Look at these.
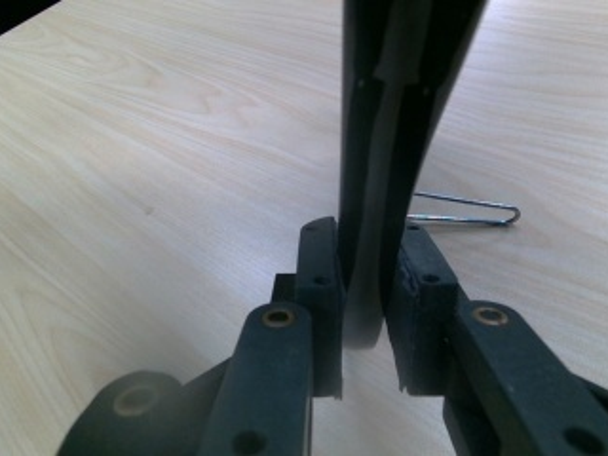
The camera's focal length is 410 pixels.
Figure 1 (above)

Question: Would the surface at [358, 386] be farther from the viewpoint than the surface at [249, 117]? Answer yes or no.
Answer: no

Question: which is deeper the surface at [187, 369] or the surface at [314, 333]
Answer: surface at [187, 369]

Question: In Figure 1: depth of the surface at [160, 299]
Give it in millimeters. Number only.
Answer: 216

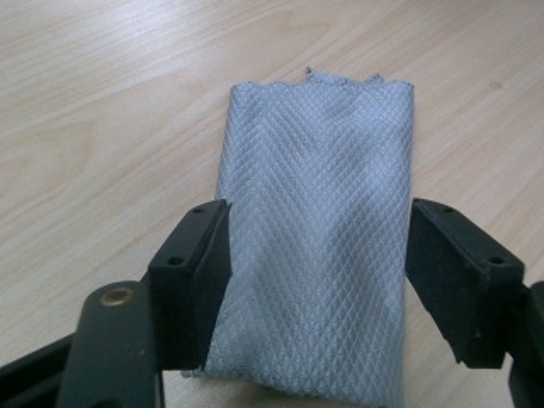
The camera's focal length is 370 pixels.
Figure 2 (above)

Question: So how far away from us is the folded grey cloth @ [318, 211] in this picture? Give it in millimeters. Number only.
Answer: 133

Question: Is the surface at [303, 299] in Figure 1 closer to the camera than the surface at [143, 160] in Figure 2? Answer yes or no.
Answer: yes

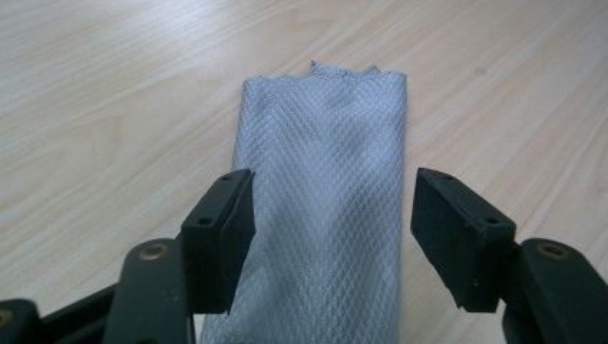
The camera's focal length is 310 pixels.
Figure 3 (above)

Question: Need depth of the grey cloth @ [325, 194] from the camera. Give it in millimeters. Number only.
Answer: 126

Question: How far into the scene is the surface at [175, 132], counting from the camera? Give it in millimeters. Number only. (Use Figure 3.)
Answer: 155

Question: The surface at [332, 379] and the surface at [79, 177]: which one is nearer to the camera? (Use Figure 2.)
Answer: surface at [332, 379]

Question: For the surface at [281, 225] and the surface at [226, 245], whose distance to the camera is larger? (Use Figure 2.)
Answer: surface at [281, 225]

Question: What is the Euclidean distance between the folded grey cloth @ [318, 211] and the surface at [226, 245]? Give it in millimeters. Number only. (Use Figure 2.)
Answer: 49

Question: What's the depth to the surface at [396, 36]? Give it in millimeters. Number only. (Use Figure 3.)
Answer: 190

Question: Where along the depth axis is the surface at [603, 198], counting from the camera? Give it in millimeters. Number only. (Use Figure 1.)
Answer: 193

